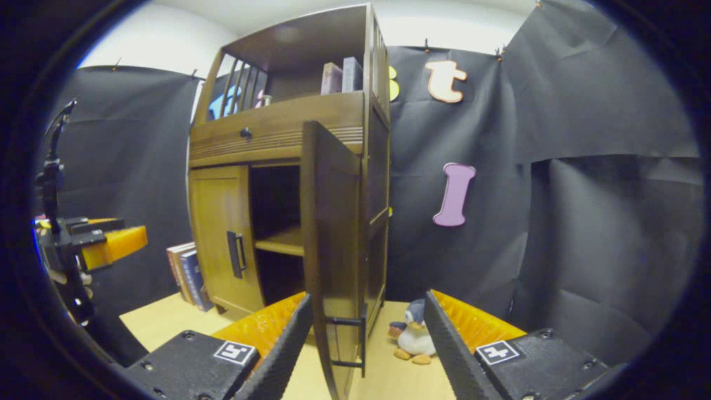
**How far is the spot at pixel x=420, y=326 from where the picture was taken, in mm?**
122 millimeters.

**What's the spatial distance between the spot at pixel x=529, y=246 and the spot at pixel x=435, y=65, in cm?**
30.5 centimeters.

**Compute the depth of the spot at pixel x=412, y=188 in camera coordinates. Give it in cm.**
26.0 centimeters.

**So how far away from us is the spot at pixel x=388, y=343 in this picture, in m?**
0.151 meters.

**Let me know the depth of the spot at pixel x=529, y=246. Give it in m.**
0.204 meters.

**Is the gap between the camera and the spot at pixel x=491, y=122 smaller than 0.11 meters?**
No.

